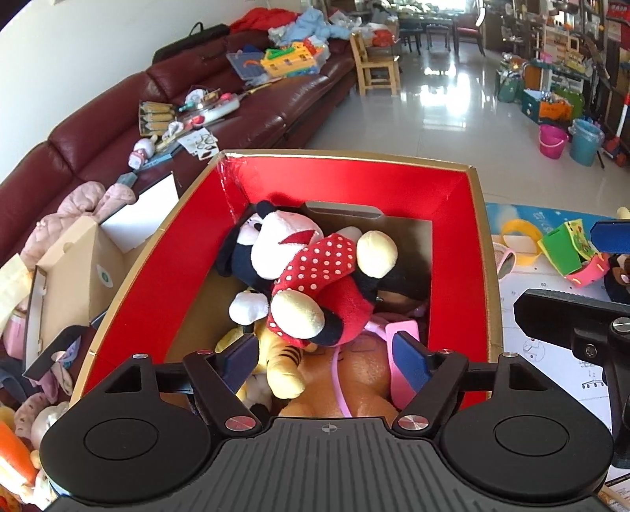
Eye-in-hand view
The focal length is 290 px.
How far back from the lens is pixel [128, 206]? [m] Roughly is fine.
Its depth is about 0.55 m.
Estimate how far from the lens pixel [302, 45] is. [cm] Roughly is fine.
Maybe 148 cm.
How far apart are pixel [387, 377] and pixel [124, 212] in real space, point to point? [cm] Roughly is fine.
That's roughly 64 cm.
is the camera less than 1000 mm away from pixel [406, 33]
No
